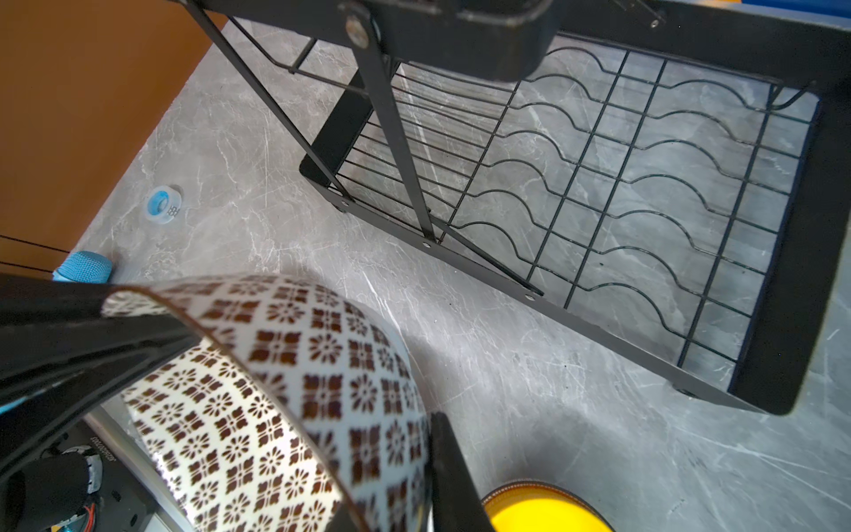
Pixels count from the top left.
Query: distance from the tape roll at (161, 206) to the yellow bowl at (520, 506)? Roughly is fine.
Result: 21 inches
